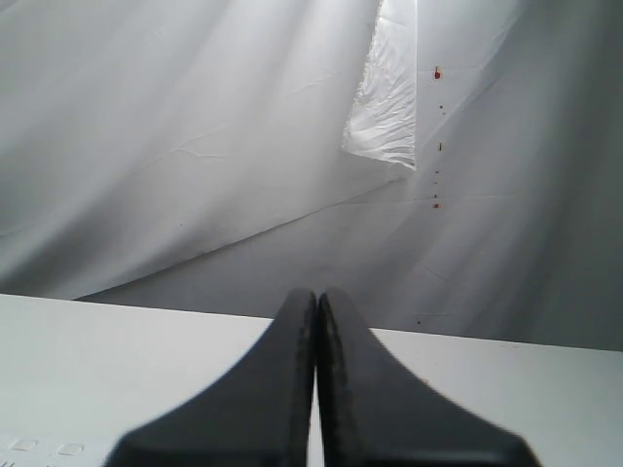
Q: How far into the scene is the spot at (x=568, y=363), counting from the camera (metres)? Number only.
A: 0.644
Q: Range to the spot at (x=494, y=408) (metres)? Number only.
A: 0.540
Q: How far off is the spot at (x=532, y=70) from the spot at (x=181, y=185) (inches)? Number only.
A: 28.4
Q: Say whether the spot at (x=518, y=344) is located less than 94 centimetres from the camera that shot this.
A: Yes.
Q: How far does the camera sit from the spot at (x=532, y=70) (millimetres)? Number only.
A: 909
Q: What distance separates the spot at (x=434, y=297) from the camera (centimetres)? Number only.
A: 102.8
